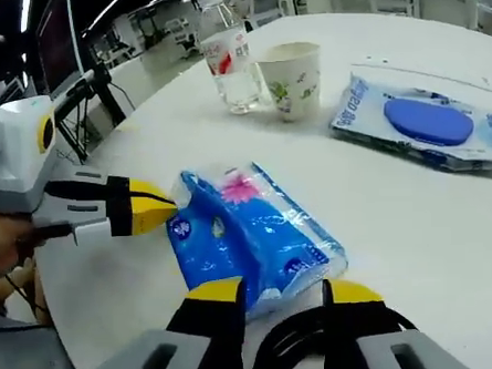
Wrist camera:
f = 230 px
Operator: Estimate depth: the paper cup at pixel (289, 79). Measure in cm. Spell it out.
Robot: Twenty-three centimetres
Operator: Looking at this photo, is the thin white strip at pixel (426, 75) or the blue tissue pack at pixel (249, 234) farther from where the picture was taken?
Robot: The thin white strip
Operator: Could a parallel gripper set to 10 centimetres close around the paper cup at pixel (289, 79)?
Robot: Yep
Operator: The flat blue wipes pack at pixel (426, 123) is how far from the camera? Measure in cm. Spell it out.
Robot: Twenty-one centimetres
